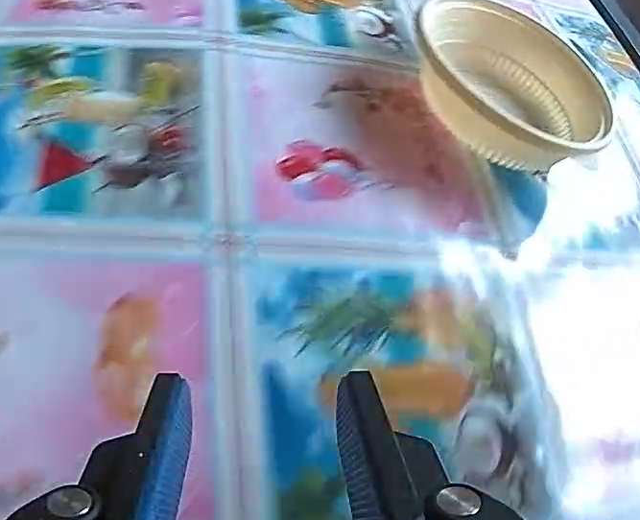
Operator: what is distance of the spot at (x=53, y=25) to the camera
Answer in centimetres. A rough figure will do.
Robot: 31
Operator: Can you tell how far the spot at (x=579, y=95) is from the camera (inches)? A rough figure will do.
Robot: 14
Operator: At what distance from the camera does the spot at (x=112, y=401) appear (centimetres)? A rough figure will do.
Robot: 21
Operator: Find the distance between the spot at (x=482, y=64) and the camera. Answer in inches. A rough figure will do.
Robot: 15
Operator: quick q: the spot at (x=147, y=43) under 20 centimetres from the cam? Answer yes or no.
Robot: no
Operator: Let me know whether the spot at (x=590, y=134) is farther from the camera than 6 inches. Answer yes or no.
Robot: yes
